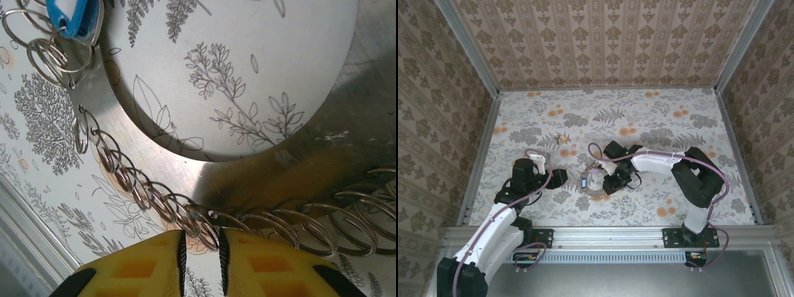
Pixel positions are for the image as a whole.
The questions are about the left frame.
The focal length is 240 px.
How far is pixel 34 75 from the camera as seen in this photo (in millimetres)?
129

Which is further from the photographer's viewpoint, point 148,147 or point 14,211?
point 14,211

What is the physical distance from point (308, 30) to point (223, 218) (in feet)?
0.241

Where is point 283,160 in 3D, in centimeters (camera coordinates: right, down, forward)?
(2.8, 0.4, 8.1)

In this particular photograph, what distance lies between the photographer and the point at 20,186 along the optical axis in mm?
182

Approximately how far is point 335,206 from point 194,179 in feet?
0.171

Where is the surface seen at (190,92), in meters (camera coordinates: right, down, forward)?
(-0.003, -0.021, 0.089)

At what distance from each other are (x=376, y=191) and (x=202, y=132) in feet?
0.194

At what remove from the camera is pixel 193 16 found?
0.260 ft

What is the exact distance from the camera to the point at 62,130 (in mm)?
133

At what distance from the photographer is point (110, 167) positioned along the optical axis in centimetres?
12.4

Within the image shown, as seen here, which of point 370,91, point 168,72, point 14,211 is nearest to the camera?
point 370,91

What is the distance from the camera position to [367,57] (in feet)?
0.204

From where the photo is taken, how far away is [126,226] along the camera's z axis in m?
0.136

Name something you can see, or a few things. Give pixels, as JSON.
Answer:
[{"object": "loop-fringed grey metal keyring", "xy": [154, 162]}]

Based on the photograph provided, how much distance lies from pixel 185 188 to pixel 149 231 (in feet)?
0.133

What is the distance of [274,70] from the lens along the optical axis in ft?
0.241

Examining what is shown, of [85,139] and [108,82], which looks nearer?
[108,82]
